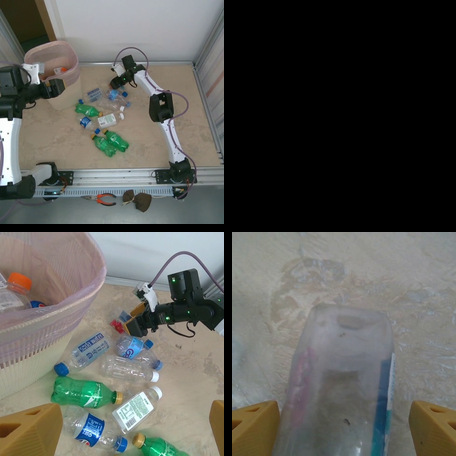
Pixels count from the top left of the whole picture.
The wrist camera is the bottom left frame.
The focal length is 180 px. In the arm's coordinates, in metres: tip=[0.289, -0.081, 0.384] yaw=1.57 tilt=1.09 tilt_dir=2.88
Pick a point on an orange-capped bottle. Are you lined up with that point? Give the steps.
Orange-capped bottle: at (8, 295)
Spot straight below the gripper: (53, 444)
Gap right in the image ≈ -0.129 m
Gap up in the image ≈ 0.183 m
Image right, in the arm's axes = (cos(yaw), sin(yaw)) = (cos(1.57), sin(1.57)) = (0.001, 1.000)
Image up, in the arm's axes = (-sin(yaw), cos(yaw)) = (-1.000, 0.001)
Move = gap right × image right + gap up × image up = -0.129 × (0.001, 1.000) + 0.183 × (-1.000, 0.001) = (-0.183, -0.129) m
Target = tip + move = (0.289, -0.081) + (-0.183, -0.129) = (0.106, -0.210) m
Length of the move = √((-0.183)² + (-0.129)²) = 0.224 m
Lined up (within 0.02 m)? 0.224 ≥ 0.02, so no
